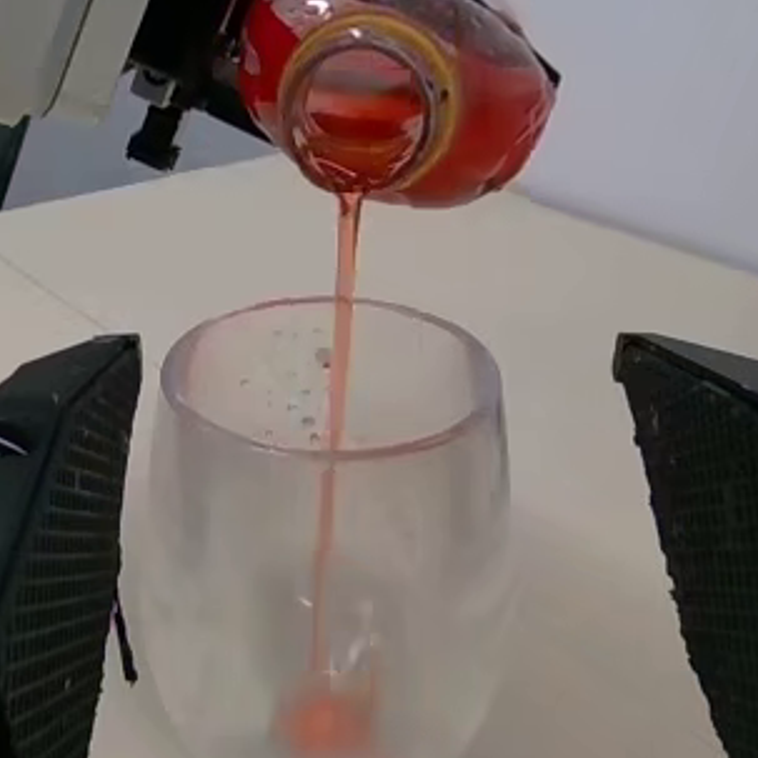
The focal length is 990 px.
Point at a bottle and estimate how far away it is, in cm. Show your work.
Pixel: (404, 96)
Opposite edges: (243, 39), (538, 137)
Size in pixels = √((538 - 243)² + (137 - 39)²) = 311 px
Real size ≈ 5.9 cm
Depth = focal length · real size / size in pixels = 990 · 5.9 / 311 = 18.8 cm
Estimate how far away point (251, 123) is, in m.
0.222
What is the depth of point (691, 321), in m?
0.577
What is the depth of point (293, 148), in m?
0.181
